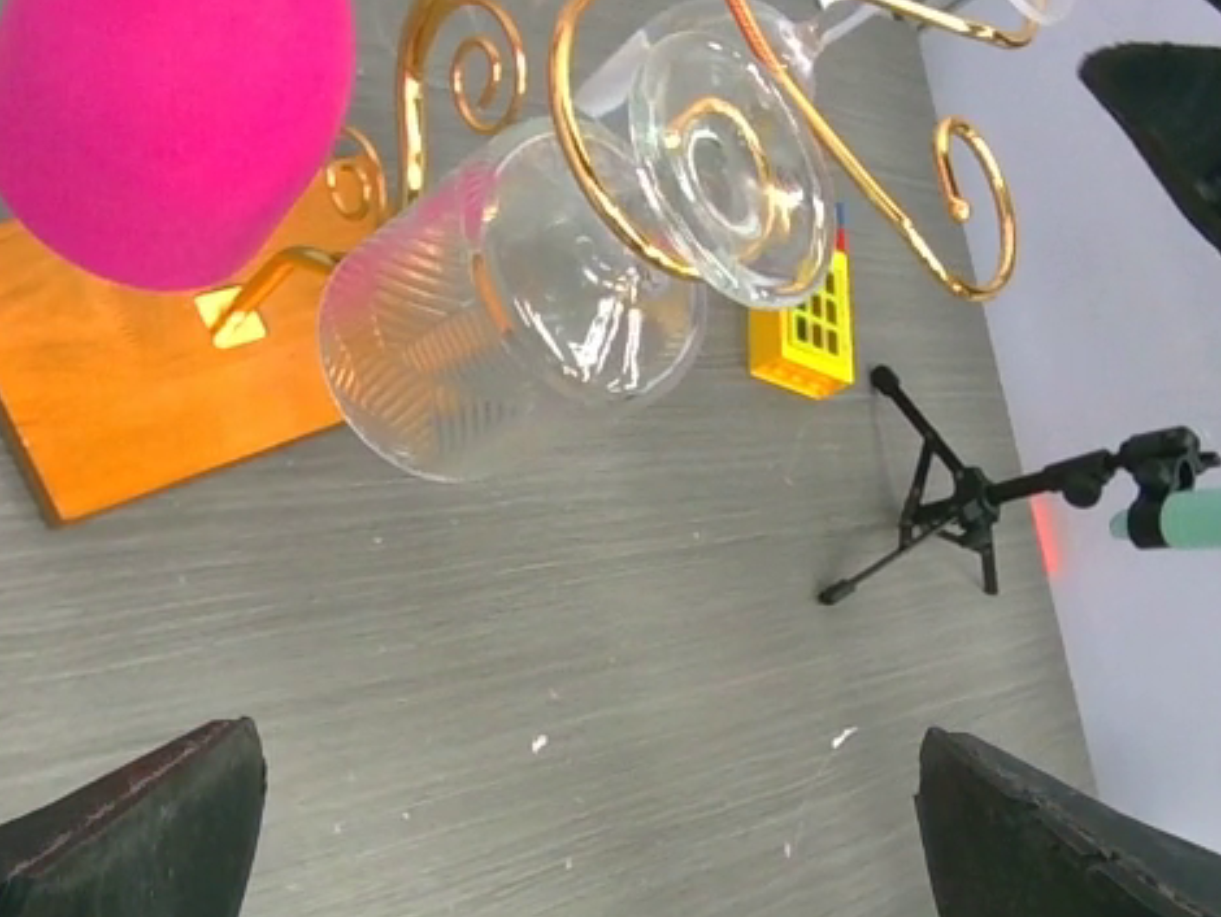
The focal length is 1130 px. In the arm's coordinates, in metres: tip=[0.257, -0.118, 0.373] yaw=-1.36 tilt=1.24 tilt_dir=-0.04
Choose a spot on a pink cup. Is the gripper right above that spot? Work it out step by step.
Pink cup: at (164, 74)
Going straight down, the gripper lands at: (37, 857)
Gap right in the picture ≈ -0.043 m (measured parallel to the ground, though from here the point appears right of the landing spot)
Gap up in the picture ≈ 0.156 m
Picture right, in the arm's axes = (cos(yaw), sin(yaw)) = (cos(-1.36), sin(-1.36)) = (0.209, -0.978)
Picture up, in the arm's axes = (-sin(yaw), cos(yaw)) = (0.978, 0.209)
Move = gap right × picture right + gap up × picture up = -0.043 × (0.209, -0.978) + 0.156 × (0.978, 0.209) = (0.144, 0.075) m
Goal = tip + move = (0.257, -0.118) + (0.144, 0.075) = (0.401, -0.043) m
Length of the move = √(0.144² + 0.075²) = 0.162 m
Lined up (within 0.02 m)? 0.162 ≥ 0.02, so no
